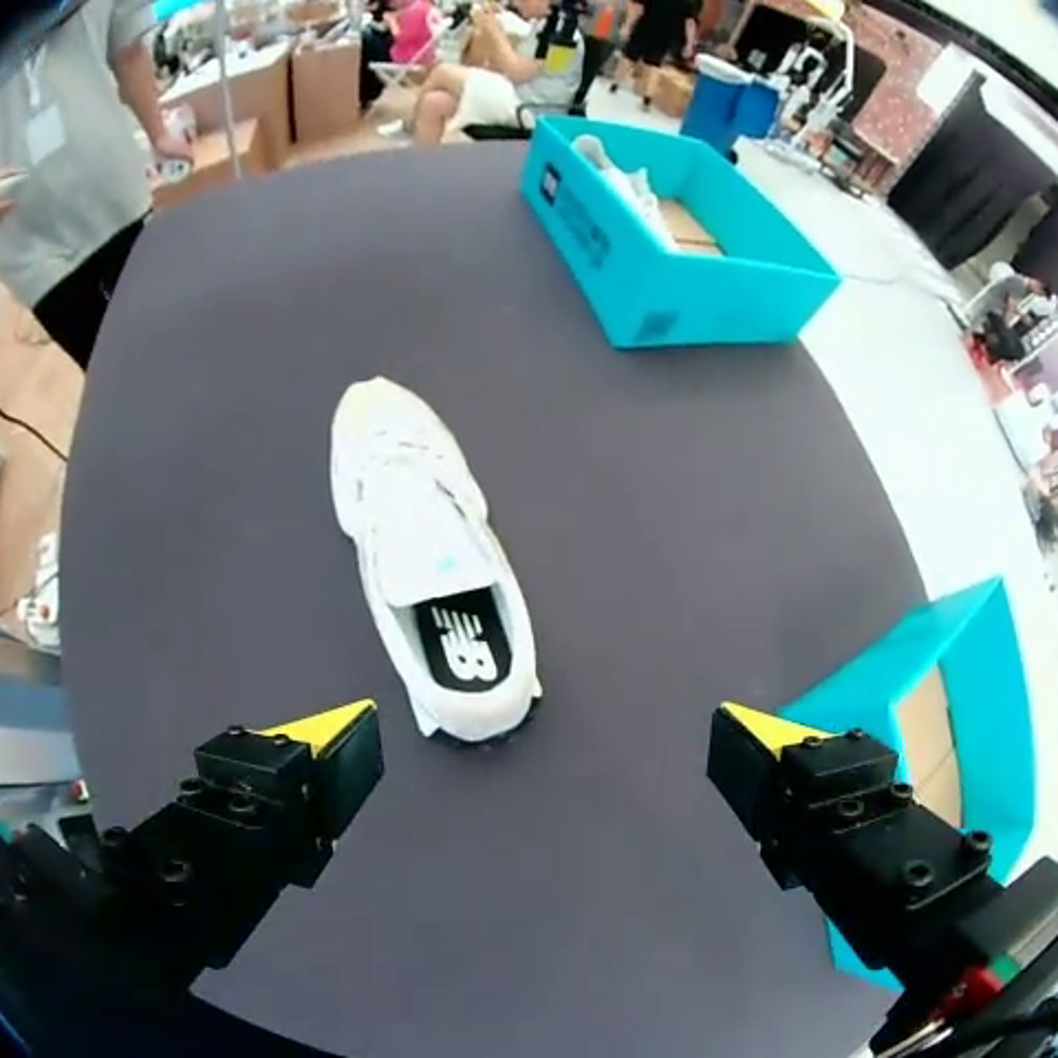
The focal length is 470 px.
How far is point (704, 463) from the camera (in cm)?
44.8
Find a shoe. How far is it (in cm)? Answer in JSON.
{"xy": [441, 589], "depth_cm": 25.8}
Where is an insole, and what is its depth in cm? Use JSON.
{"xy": [466, 644], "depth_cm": 30.5}
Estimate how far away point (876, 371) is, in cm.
199.8
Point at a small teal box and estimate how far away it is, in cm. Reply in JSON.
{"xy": [653, 296], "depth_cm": 40.4}
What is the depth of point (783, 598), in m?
0.42
